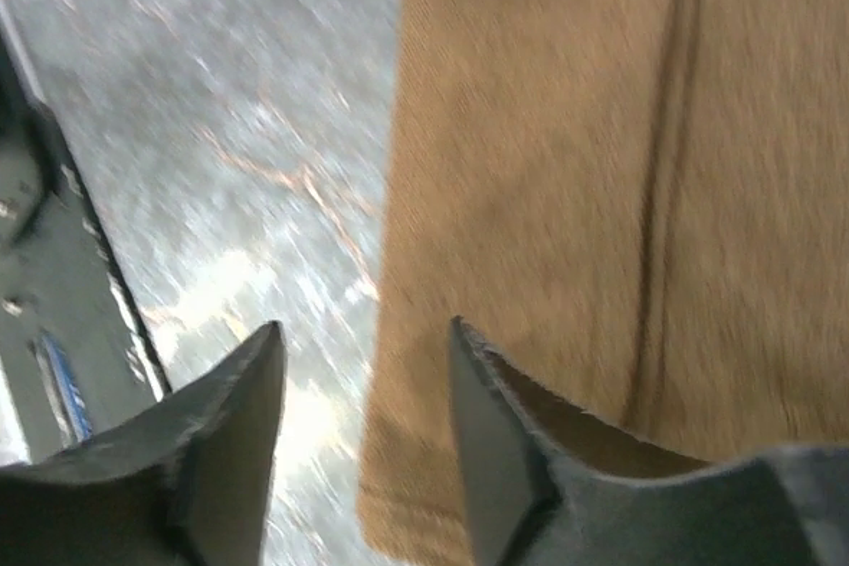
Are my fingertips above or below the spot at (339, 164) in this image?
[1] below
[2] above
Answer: 1
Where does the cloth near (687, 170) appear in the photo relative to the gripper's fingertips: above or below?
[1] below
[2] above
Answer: 2
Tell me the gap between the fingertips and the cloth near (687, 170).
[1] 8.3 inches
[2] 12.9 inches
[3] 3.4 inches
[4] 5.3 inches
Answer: 3
